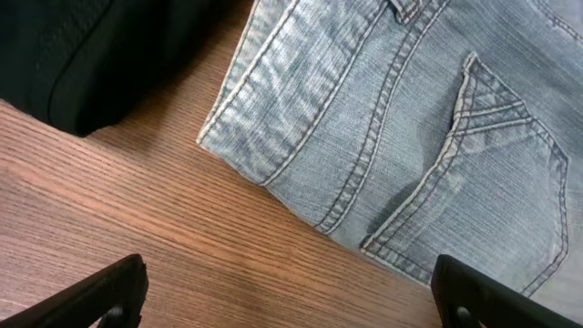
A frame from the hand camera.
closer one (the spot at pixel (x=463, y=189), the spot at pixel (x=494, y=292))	the spot at pixel (x=494, y=292)
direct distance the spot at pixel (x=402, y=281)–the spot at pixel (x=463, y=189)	8 cm
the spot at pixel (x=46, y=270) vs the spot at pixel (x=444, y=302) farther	the spot at pixel (x=46, y=270)
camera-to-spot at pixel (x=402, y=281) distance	20 cm
